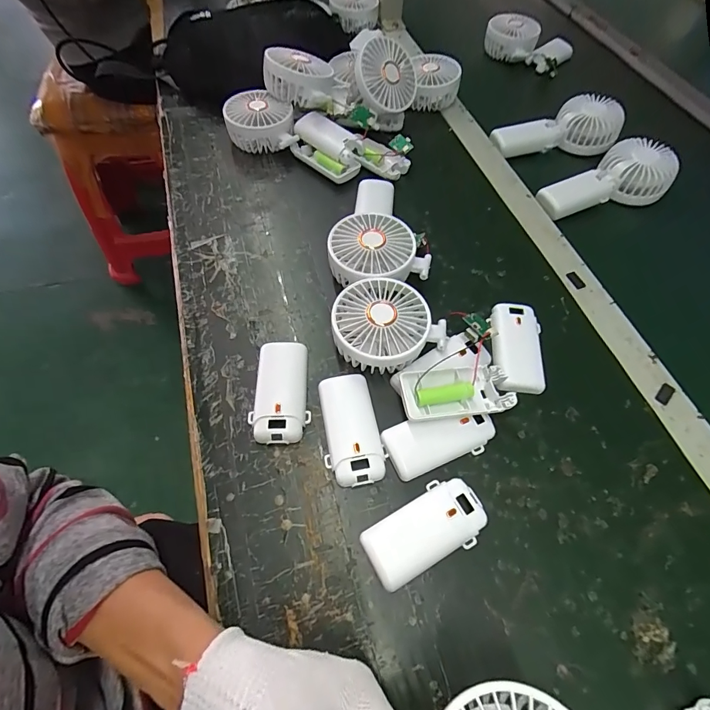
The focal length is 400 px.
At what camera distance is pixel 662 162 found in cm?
50.4

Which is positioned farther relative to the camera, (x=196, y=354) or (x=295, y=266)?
(x=295, y=266)

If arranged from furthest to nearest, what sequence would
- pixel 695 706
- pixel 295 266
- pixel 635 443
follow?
pixel 295 266, pixel 635 443, pixel 695 706

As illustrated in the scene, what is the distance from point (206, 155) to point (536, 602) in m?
0.607

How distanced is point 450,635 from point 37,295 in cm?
169.7

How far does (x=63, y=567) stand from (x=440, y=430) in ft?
0.902

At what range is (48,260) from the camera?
1.458 m

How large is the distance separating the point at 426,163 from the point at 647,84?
0.498m

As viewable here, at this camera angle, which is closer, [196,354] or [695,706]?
[695,706]

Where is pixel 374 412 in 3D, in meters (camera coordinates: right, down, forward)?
(0.016, 0.049, 0.340)

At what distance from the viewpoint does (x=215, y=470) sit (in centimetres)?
31.9

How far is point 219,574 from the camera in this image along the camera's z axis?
0.929ft

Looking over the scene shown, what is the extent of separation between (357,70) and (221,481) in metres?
0.516

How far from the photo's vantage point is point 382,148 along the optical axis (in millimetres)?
516

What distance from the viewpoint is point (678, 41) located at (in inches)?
42.31

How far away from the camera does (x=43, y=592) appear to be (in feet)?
0.798

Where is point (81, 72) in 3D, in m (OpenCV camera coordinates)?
(-0.604, -0.624, 0.874)

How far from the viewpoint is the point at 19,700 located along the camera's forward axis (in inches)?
8.17

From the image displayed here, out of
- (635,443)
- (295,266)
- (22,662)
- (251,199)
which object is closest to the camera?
(22,662)

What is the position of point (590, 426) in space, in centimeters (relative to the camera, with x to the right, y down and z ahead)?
(20.9, 6.3, 35.1)

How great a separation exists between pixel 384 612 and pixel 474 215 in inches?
16.63

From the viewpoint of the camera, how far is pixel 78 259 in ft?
4.568
